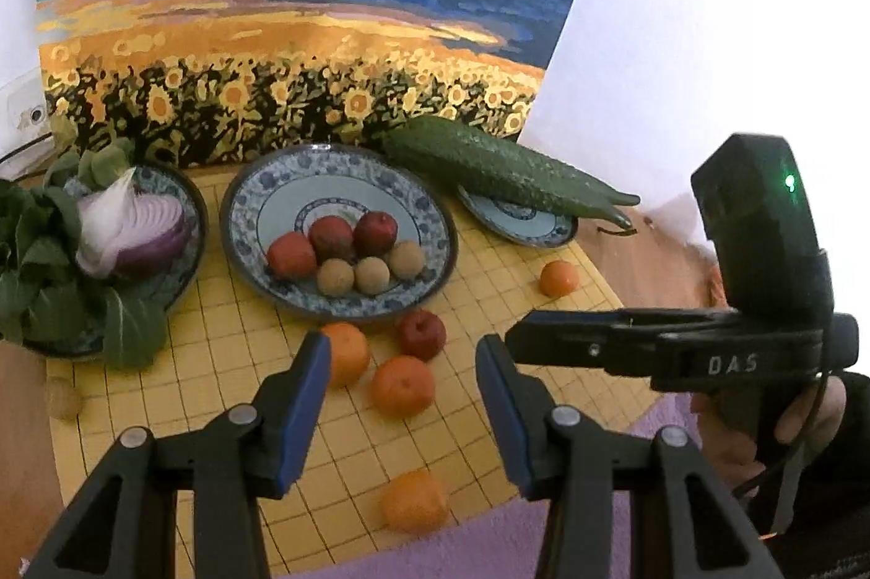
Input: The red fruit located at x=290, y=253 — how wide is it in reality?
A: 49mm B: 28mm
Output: B
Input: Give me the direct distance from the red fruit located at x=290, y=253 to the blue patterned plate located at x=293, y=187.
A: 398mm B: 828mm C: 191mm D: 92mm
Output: D
